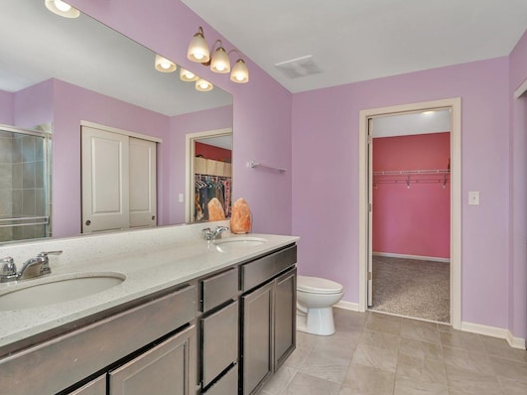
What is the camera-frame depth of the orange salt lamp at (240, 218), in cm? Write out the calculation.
Opposite edges: (240, 197), (240, 234)
Physical size parallel to the image plane ≈ 28.1 cm
Apparent size = 234 − 197 = 37 px
Focal length ≈ 290 px
Distance = focal length × physical size ÷ apparent size = 290 × 28.1 ÷ 37 = 220.2 cm
